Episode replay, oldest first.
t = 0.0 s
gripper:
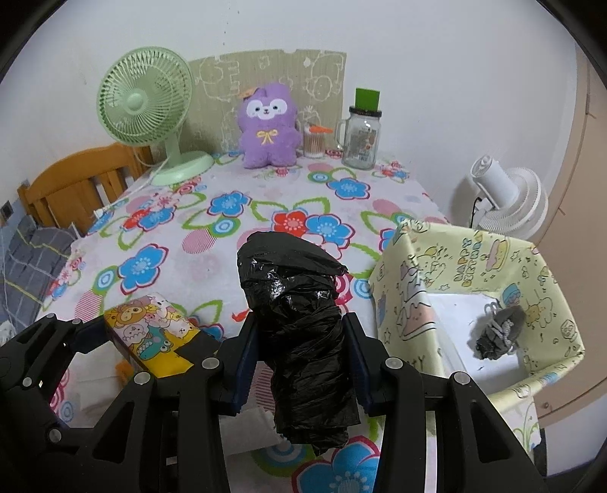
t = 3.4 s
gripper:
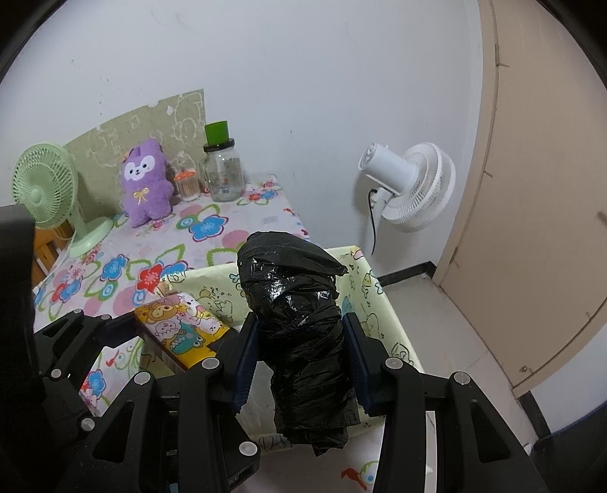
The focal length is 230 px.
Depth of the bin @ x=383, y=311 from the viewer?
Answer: Roughly 0.168 meters
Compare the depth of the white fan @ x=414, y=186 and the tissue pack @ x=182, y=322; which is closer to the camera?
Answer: The tissue pack
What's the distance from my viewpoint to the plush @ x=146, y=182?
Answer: Roughly 0.444 meters
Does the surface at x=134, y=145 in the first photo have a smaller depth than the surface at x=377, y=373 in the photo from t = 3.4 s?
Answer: No
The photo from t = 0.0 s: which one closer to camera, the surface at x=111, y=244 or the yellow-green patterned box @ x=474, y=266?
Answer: The yellow-green patterned box @ x=474, y=266
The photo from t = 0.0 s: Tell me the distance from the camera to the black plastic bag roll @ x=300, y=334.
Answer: Roughly 0.100 meters
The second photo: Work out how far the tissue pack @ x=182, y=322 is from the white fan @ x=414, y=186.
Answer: Roughly 0.633 meters
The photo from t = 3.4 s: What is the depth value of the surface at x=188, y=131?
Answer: Roughly 0.503 meters
